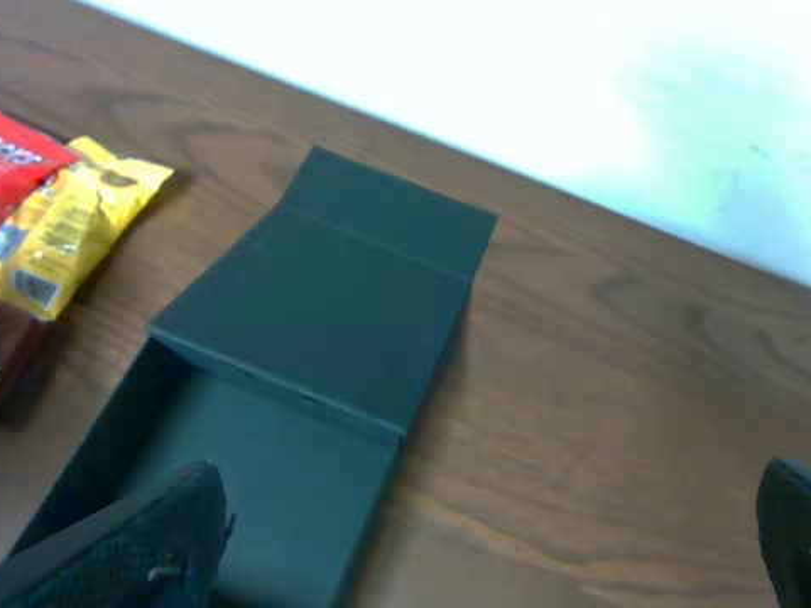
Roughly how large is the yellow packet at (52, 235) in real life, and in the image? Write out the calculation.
Real span ≈ 15.4 cm
Opposite edges: (1, 300), (116, 156)
Apparent span = sqrt((116 - 1)^2 + (300 - 156)^2) = 184 px
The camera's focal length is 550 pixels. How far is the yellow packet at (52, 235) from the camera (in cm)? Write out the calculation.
Distance from the camera = focal length * real span / apparent span = 550 * 15.4 / 184 = 46.0 cm
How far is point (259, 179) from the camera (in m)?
0.535
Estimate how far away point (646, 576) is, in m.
0.449
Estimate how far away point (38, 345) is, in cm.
44.9
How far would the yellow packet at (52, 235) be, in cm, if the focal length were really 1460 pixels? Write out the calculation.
Distance from the camera = focal length * real span / apparent span = 1460 * 15.4 / 184 = 122.2 cm
